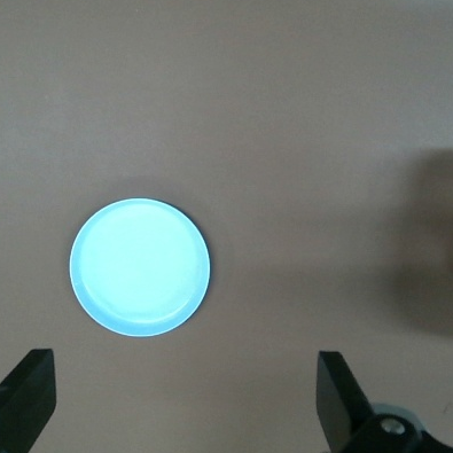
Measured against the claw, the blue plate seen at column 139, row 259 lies left.
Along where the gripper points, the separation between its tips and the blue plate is 43.7 centimeters.
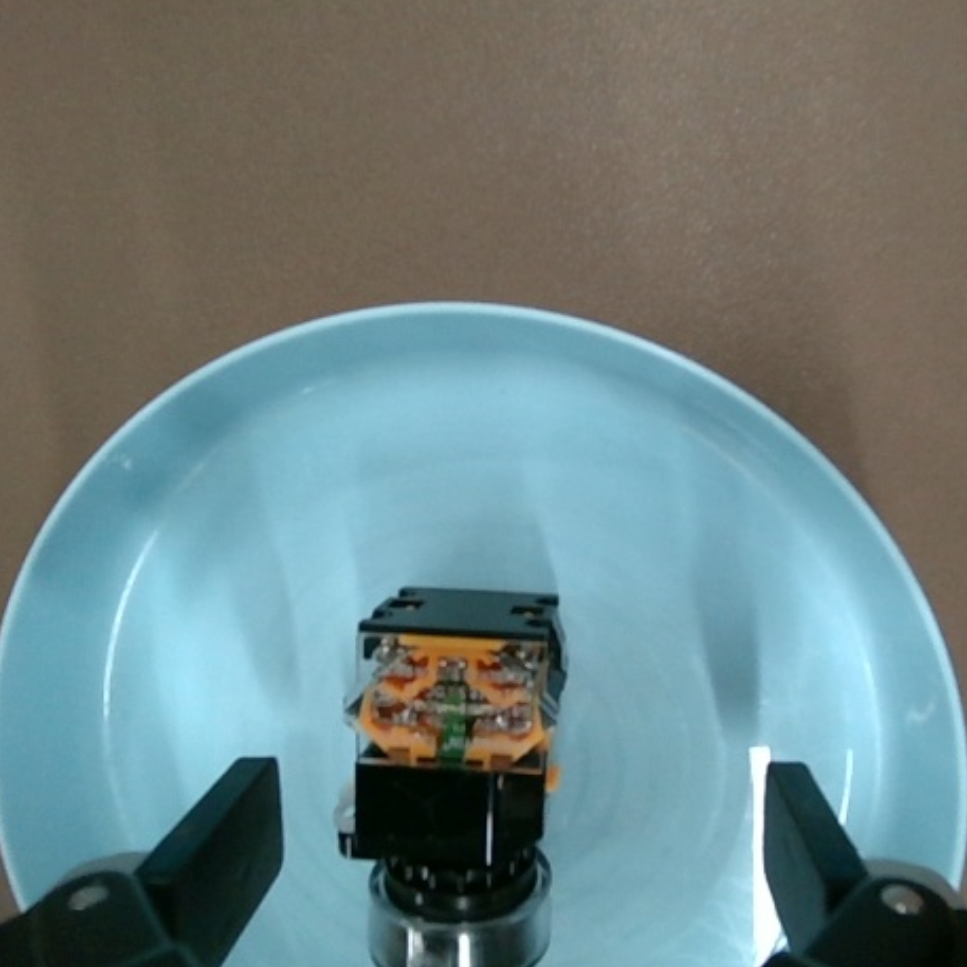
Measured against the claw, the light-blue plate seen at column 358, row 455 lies left.
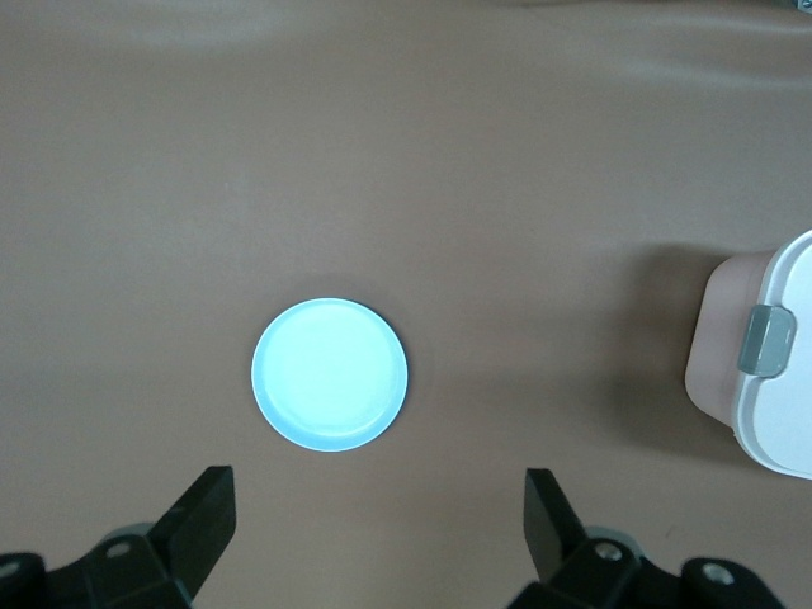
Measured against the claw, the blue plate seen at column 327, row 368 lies left.
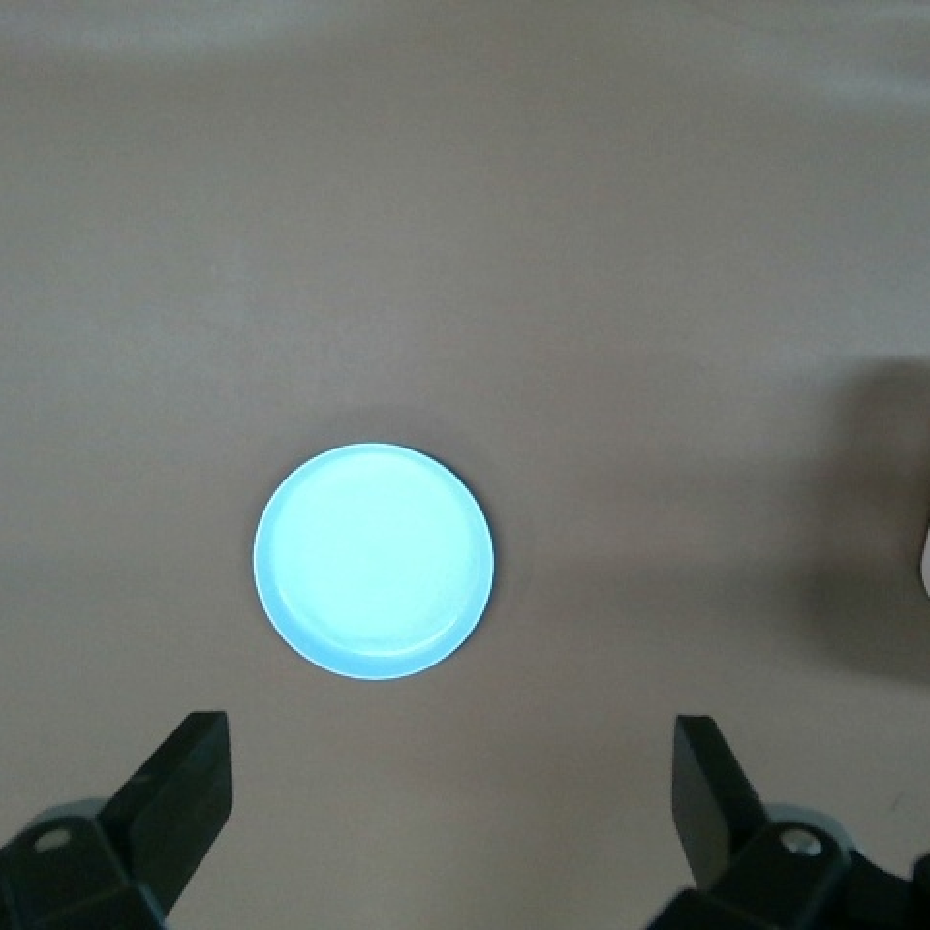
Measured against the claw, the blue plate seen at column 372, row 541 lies left.
